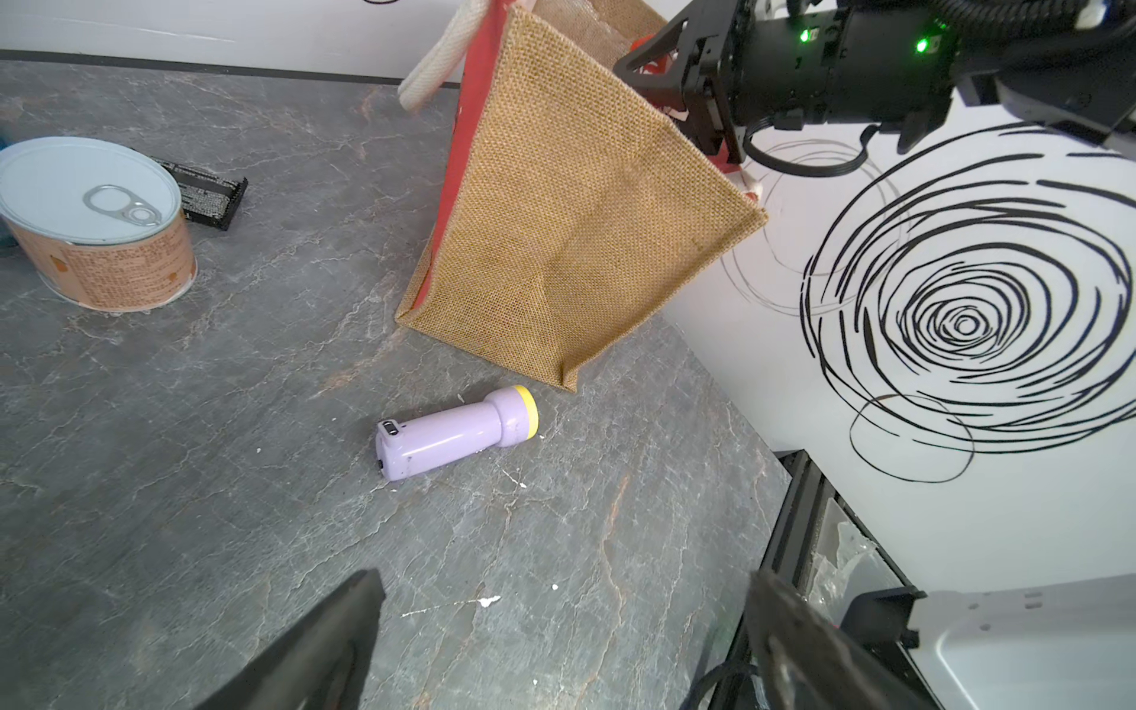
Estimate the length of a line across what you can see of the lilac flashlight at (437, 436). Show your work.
Physical size ≈ 12.1 cm
Endpoints: (377, 453), (536, 411)
Apparent size = √((536 - 377)² + (453 - 411)²) = 164 px
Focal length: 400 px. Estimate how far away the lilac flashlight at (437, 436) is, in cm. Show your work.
Depth = focal length · physical size / apparent size = 400 · 12.1 / 164 = 29.5 cm
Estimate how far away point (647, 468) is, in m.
0.422
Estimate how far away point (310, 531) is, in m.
0.254
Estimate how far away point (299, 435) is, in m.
0.276
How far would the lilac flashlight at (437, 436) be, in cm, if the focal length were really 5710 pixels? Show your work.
Depth = focal length · physical size / apparent size = 5710 · 12.1 / 164 = 421.3 cm
